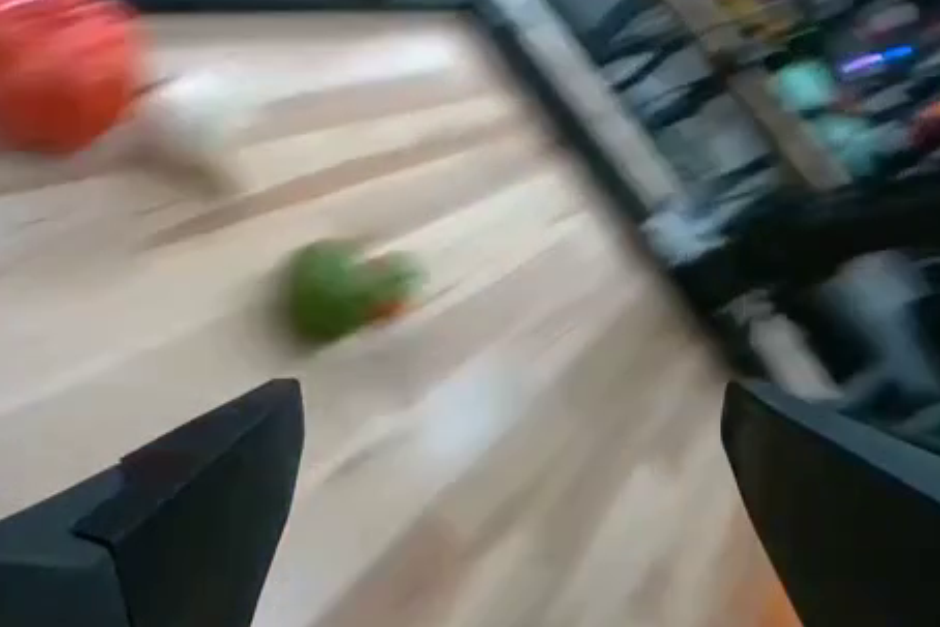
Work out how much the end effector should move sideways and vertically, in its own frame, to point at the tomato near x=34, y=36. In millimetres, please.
182mm left and 63mm up
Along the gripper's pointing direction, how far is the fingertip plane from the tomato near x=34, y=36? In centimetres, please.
19.1cm
